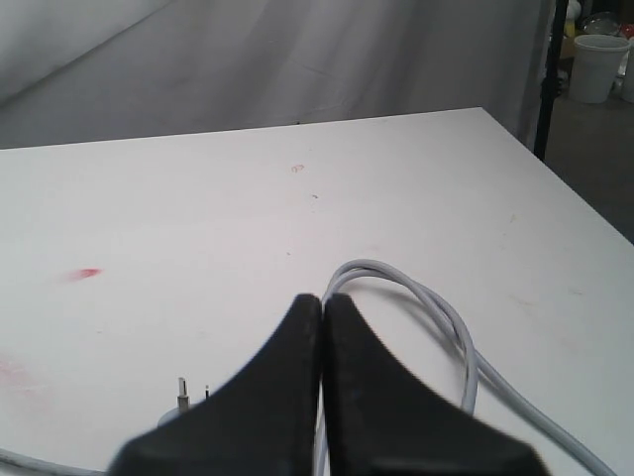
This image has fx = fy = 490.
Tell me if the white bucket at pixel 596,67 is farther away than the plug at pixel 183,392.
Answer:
Yes.
